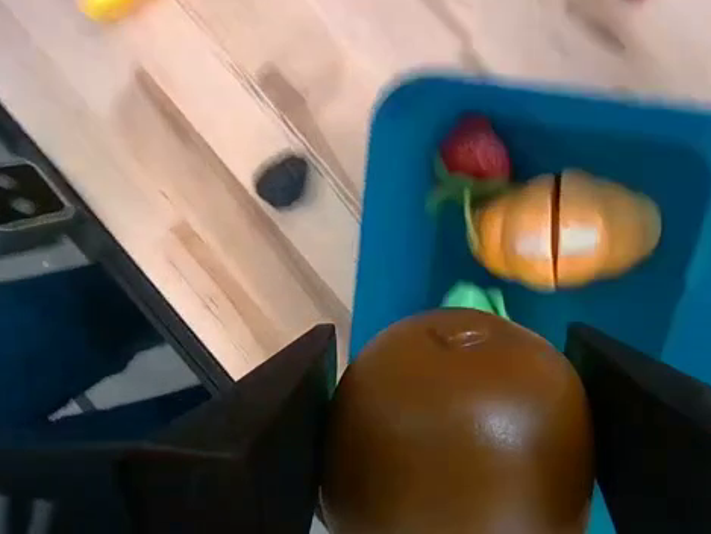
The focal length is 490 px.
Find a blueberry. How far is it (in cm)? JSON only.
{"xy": [281, 182], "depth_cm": 22.7}
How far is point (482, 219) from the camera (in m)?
0.19
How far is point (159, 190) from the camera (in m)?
0.27
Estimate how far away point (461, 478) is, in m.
0.07
